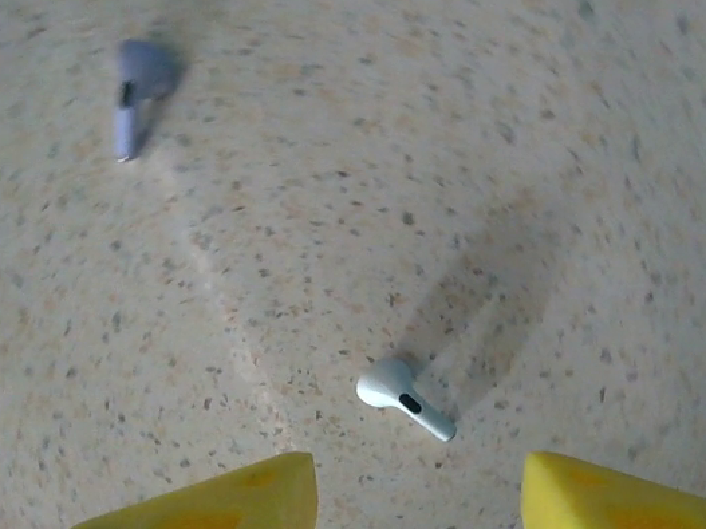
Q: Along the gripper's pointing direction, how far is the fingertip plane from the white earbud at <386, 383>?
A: 5cm
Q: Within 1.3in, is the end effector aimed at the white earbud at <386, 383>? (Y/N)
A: Y
